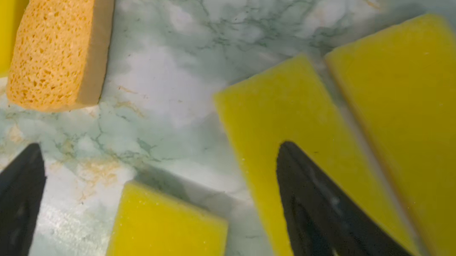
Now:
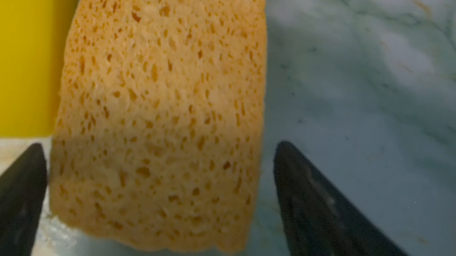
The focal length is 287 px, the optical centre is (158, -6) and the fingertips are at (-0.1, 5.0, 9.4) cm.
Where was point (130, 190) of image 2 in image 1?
[37, 87]
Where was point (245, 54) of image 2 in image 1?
[84, 27]
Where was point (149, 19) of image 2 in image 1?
[50, 18]
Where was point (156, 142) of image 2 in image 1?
[48, 68]
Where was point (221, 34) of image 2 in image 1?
[76, 20]
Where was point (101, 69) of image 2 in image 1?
[30, 41]
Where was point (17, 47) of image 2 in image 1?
out of view
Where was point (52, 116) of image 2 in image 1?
[10, 61]
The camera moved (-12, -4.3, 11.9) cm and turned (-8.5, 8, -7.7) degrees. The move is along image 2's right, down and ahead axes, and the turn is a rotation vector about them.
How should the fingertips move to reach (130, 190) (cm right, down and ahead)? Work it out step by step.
In image 1: (37, 87)
Lens distortion: small
Without the rotation = (37, 87) rotated by (8.5, -8, 7.7) degrees = (-18, 27)
Shift in y = 27 - 190 = -163 px
Pixels from centre = 27 - (-6) = 33 px
Depth = (focal length · move down - pixels from centre · move ahead) / shift = (287 · (-4.3) - 33 · 11.9) / (-163) = (-1234.1 - 392.7) / (-163) = -1626.8 / (-163) = 10.0 cm
Right of the camera ≈ -1.0 cm
Down from the camera ≈ 6.4 cm
Offset = (right, down, depth) - fingertips = (-1.0, 6.4, 10.0) - (-0.1, 5.0, 9.4) = (-0.9, 1.4, 0.6) cm
Between the fingers? maybe
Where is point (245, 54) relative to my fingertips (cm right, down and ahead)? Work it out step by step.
In image 1: (84, 27)
Lens distortion: small
Without the rotation = (84, 27) rotated by (8.5, -8, 7.7) degrees = (39, -29)
Shift in x = 39 - 245 = -206 px
Pixels from centre = 39 - 158 = -119 px
Depth = (focal length · move right - pixels from centre · move ahead) / shift = (287 · (-12) - (-119) · 11.9) / (-206) = (-3444 - (-1416.1)) / (-206) = -2027.9 / (-206) = 9.8 cm
Right of the camera ≈ 3.0 cm
Down from the camera ≈ 1.9 cm
Offset = (right, down, depth) - fingertips = (3.0, 1.9, 9.8) - (-0.1, 5.0, 9.4) = (3.1, -3.1, 0.4) cm
Between the fingers? no
